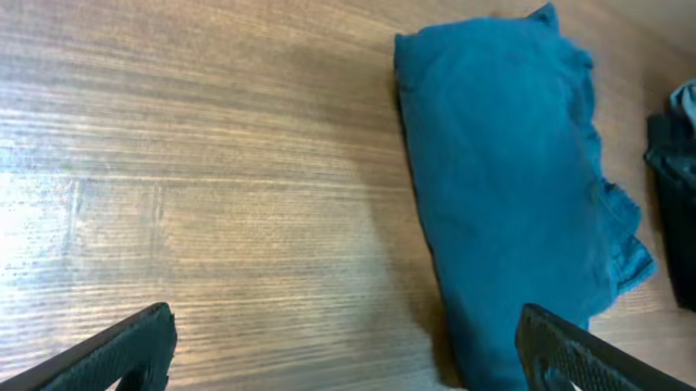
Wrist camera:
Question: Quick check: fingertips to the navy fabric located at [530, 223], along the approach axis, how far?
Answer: Close to 13.4 centimeters.

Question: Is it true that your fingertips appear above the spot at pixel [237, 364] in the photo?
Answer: Yes.

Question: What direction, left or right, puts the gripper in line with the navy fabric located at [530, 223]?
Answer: Should be right.

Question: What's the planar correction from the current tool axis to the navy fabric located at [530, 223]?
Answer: It's 12.2 centimeters right and 4.8 centimeters down in the gripper's frame.

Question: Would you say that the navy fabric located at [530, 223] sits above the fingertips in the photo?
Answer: Yes.

